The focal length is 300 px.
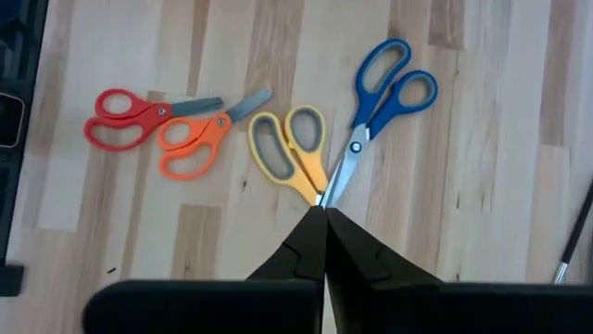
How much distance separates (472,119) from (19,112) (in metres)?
0.428

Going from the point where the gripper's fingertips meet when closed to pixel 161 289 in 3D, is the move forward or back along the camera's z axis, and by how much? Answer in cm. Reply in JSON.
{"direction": "back", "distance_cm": 7.4}

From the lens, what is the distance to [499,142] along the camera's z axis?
0.313 meters

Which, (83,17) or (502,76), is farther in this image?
(502,76)

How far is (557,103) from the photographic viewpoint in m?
0.321

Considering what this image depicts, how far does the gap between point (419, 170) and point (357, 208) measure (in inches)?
2.94

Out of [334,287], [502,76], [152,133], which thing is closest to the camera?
[334,287]

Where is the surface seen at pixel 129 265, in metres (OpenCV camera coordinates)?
(-0.152, 0.089, 0.272)

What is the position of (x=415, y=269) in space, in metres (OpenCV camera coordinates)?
(0.025, 0.021, 0.063)

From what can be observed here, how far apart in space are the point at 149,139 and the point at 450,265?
0.320m

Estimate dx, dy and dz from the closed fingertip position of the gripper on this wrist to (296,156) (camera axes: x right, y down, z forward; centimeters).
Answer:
(-1.1, -3.0, 18.0)

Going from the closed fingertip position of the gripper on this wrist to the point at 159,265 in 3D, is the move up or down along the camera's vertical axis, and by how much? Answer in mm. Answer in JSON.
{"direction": "down", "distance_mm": 71}

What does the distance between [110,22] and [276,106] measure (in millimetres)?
173

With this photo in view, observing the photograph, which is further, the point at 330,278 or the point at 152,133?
the point at 152,133

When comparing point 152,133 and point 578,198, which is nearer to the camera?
point 152,133

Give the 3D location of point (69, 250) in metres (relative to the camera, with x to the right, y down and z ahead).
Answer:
(-0.203, 0.074, 0.266)

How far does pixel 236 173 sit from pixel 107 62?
15.8cm

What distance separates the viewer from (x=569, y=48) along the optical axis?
1.067 ft

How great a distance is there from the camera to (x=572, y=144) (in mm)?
321

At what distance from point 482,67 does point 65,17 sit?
0.413 m

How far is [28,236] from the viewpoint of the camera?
263mm

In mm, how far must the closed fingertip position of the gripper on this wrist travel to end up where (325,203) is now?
180

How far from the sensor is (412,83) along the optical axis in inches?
12.05

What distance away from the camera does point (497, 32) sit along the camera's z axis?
0.318 meters

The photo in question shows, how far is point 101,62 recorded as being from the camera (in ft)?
0.908

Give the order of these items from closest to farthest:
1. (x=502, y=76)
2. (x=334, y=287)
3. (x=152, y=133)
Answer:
(x=334, y=287) < (x=152, y=133) < (x=502, y=76)

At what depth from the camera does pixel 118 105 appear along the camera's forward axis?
0.275 m
